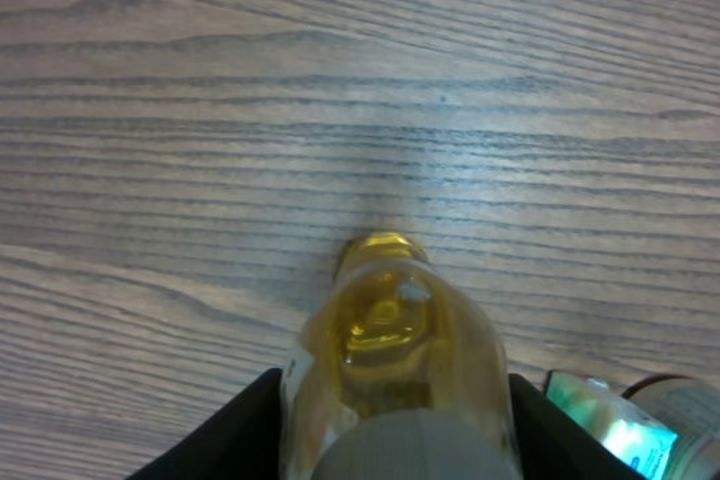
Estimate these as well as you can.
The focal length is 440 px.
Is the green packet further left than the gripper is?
Nope
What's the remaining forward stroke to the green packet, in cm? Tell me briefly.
Looks like 3.7 centimeters.
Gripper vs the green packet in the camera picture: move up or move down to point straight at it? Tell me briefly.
That's a move down.
